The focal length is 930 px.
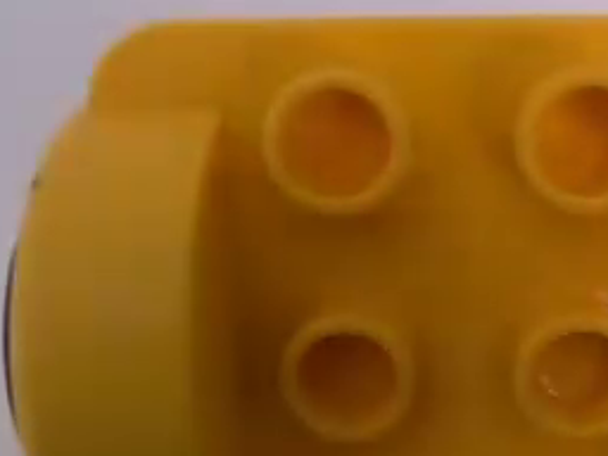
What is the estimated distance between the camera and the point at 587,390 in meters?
0.067

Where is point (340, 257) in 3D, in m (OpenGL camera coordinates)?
(0.003, -0.002, -0.070)

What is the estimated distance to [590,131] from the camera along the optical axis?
0.065 meters

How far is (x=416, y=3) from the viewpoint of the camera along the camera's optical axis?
0.208 meters

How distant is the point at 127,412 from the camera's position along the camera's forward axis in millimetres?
64

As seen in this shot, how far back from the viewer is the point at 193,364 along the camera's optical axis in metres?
0.063

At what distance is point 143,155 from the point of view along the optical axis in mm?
68

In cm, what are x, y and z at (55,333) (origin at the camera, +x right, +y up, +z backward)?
(-1.6, -0.7, -6.4)

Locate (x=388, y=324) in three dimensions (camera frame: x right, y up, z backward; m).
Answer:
(0.006, -0.007, -0.069)

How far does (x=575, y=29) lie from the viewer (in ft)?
0.218

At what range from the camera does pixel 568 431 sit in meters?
0.065

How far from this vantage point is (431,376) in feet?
0.229

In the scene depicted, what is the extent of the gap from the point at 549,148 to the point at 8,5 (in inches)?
7.14

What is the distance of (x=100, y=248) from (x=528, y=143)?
3.0 cm

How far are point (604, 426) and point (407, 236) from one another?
20 millimetres
